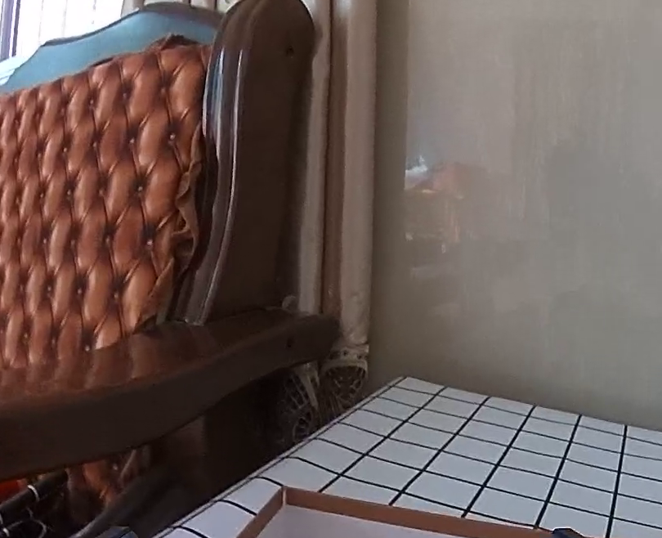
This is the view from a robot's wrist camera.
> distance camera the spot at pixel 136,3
It's about 71.9 cm away.
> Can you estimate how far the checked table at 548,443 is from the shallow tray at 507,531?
Roughly 23.9 cm.
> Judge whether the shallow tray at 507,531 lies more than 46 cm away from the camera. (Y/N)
N
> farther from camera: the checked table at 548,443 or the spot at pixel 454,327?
The spot at pixel 454,327 is the farther one.
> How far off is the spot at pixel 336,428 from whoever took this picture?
It's 49.5 cm away.
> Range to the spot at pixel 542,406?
56.6 cm.
